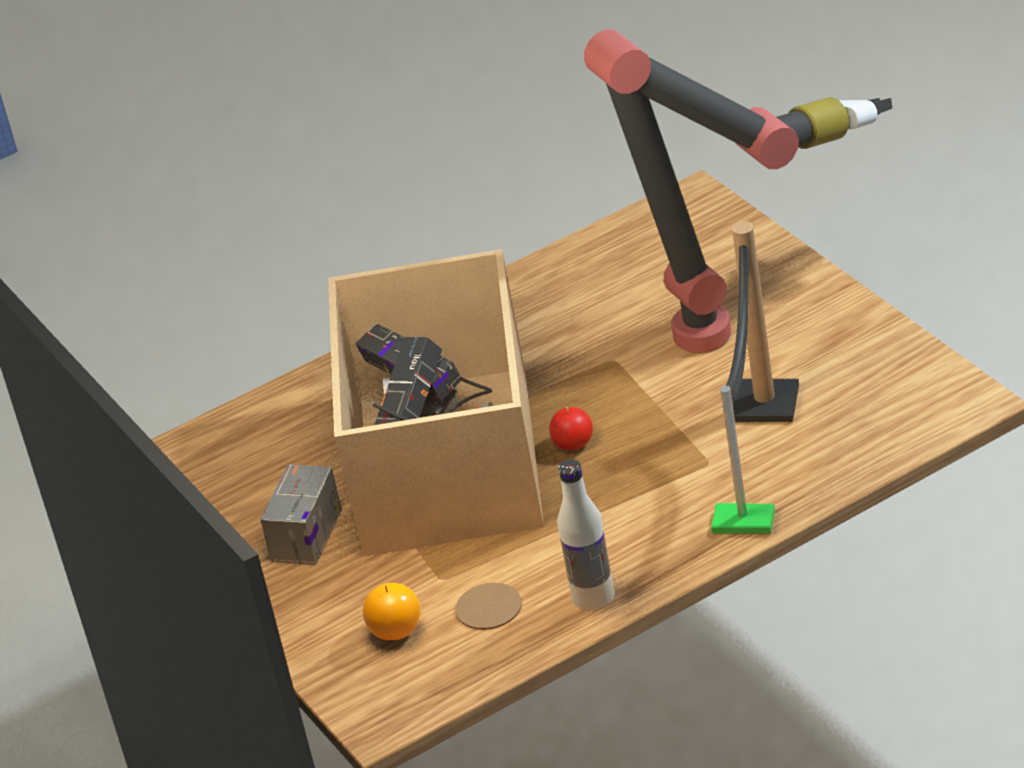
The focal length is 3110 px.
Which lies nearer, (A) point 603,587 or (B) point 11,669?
(A) point 603,587

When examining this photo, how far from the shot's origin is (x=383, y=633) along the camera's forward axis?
166.50 inches

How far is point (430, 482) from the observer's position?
4340mm

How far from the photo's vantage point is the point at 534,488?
4.360 metres

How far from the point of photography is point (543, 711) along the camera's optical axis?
510.5 cm

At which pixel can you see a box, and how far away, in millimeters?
(301, 514), 4380 millimeters

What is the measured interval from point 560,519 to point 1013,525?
4.471ft

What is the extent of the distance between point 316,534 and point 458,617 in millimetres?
266

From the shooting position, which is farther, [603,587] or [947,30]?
[947,30]

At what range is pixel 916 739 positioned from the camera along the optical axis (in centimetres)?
492.6

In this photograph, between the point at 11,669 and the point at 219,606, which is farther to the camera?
the point at 11,669

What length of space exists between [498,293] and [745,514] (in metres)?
0.543

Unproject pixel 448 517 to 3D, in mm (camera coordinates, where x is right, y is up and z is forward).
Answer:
(-89, -188, 4381)

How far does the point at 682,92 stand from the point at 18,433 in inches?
78.73

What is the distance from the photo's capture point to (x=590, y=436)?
14.806 feet

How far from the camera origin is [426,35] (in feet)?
22.478

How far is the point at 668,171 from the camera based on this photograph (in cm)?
447.5

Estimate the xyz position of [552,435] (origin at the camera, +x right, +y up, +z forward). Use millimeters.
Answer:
(59, -75, 4509)

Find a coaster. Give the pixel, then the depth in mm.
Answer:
[488,606], 4283 mm
